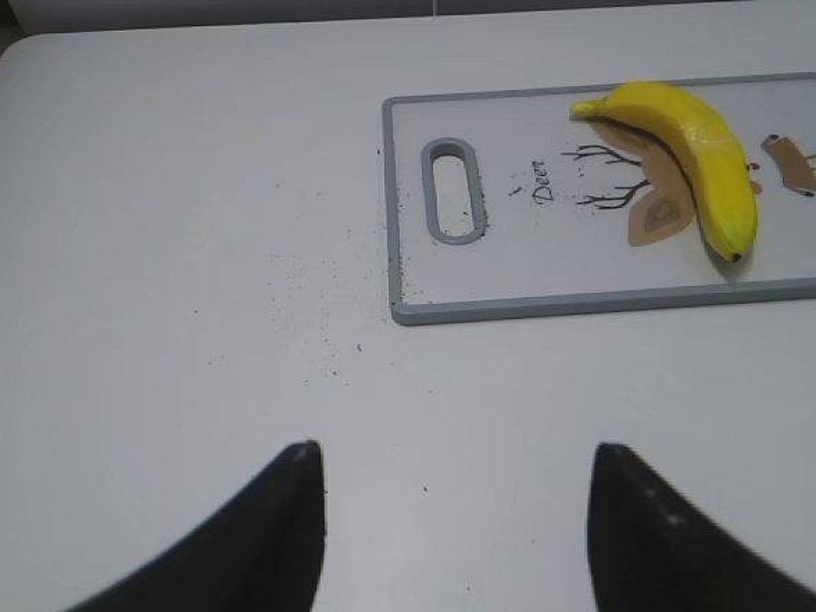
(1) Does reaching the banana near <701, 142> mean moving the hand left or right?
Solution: Confirmed: right.
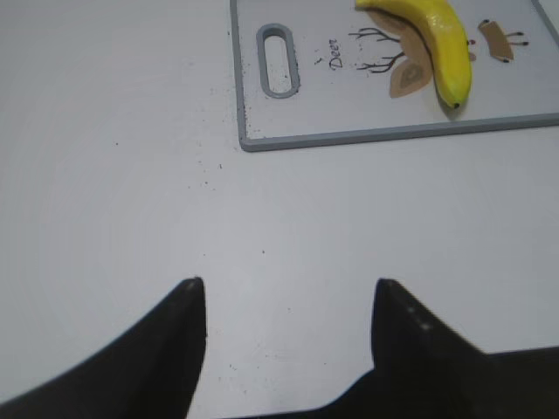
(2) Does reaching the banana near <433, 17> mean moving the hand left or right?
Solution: Confirmed: right.
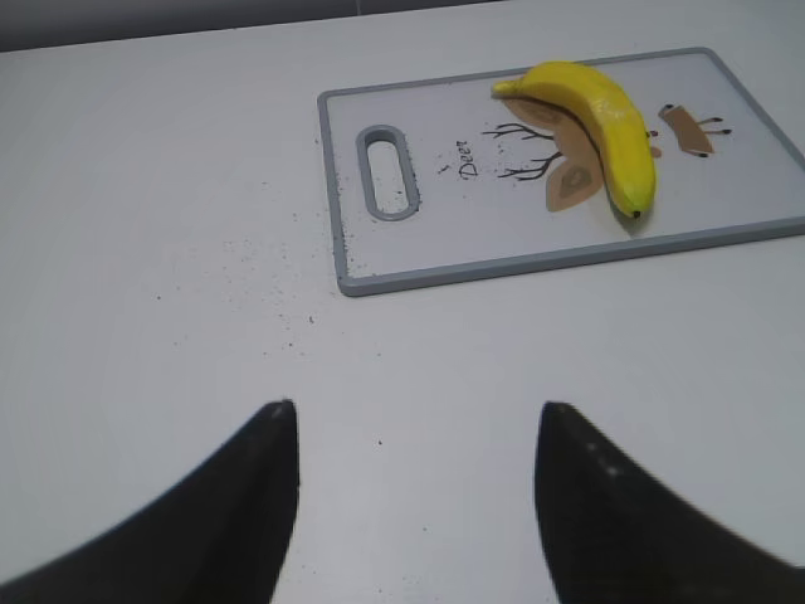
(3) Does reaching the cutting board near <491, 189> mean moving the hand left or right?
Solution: Confirmed: right.
